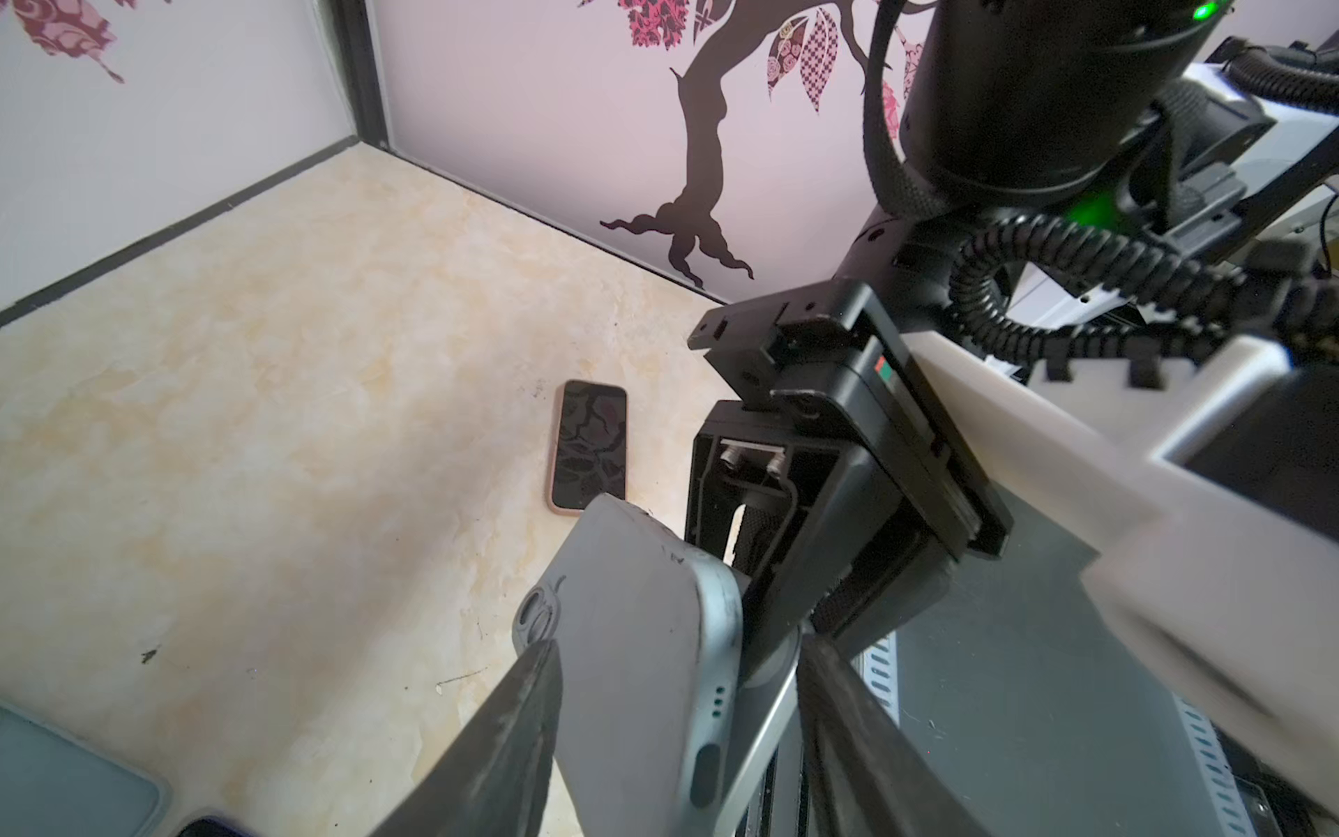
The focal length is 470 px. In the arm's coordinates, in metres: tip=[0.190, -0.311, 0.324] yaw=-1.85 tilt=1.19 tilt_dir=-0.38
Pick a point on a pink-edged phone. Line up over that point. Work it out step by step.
Pink-edged phone: at (588, 445)
Going straight down, the gripper lands at: (660, 682)
Gap right in the picture ≈ -0.016 m
Gap up in the picture ≈ 0.255 m
Picture right, in the arm's axes = (cos(yaw), sin(yaw)) = (cos(-1.85), sin(-1.85)) = (-0.276, -0.961)
Picture up, in the arm's axes = (-sin(yaw), cos(yaw)) = (0.961, -0.276)
Move = gap right × picture right + gap up × picture up = -0.016 × (-0.276, -0.961) + 0.255 × (0.961, -0.276) = (0.249, -0.055) m
Target = tip + move = (0.190, -0.311) + (0.249, -0.055) = (0.439, -0.366) m
Distance to move = √(0.249² + (-0.055)²) = 0.255 m
Already lined up (within 0.02 m)? 0.255 ≥ 0.02, so no
